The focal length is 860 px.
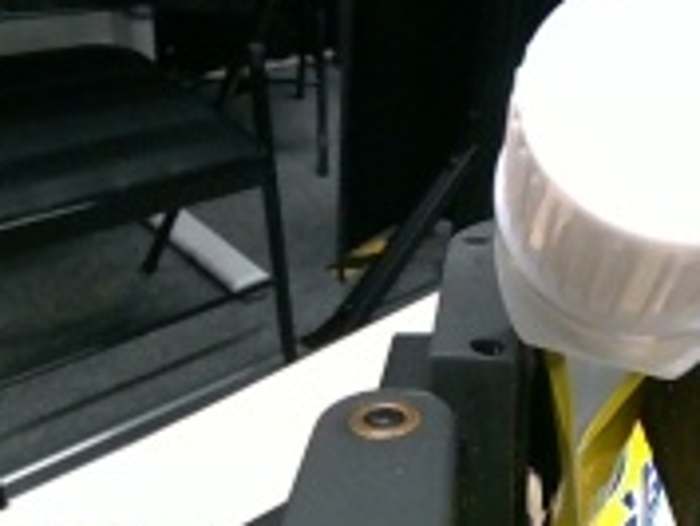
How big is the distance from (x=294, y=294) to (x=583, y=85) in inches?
59.33

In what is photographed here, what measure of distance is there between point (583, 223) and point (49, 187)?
1001 millimetres

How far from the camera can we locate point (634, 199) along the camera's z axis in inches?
2.43

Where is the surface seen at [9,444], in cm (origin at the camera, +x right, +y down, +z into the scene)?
(-44.0, 24.4, 124.2)

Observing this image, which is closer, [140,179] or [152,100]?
[140,179]

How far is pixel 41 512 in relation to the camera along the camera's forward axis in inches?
14.00

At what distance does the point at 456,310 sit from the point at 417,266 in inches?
62.26

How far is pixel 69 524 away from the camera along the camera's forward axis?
1.149ft

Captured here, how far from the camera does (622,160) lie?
0.206 ft

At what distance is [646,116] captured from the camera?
6.3cm

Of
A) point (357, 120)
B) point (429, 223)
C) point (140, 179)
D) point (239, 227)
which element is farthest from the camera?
point (239, 227)

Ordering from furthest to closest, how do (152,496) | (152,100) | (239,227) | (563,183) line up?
(239,227) > (152,100) > (152,496) > (563,183)

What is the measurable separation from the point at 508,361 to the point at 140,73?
1248mm

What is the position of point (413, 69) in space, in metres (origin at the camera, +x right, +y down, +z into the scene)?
(0.102, -0.298, 1.341)

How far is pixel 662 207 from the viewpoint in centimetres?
6.1

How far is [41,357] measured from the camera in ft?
4.58

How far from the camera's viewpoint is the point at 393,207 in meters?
1.49

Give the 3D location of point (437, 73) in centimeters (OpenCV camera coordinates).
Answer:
(14.2, -30.1, 137.4)

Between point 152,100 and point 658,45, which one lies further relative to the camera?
point 152,100

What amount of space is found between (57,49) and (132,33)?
0.24 meters

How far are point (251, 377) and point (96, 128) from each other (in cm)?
45.4

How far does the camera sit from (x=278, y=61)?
7.982 feet
